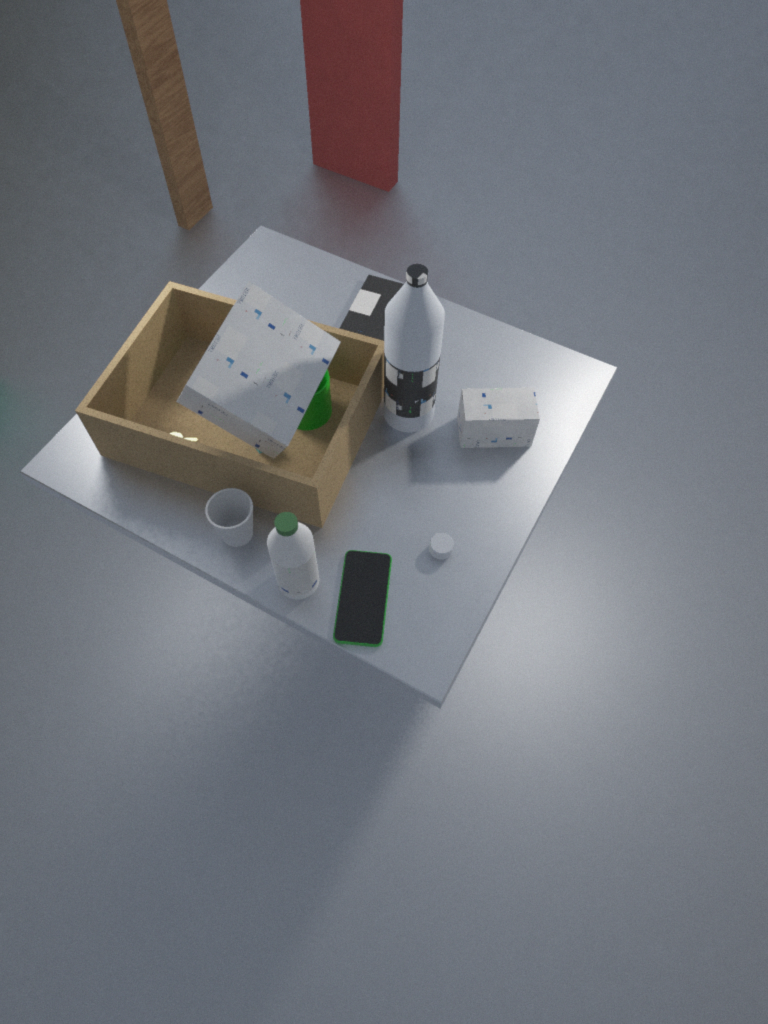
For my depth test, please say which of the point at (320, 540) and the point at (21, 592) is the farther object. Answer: The point at (21, 592).
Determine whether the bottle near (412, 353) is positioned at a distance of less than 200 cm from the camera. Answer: Yes.
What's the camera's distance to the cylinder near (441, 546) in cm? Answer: 111.7 cm.
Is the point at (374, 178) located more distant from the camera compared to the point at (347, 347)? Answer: Yes.
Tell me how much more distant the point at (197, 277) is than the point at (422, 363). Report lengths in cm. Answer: 139.9 cm.
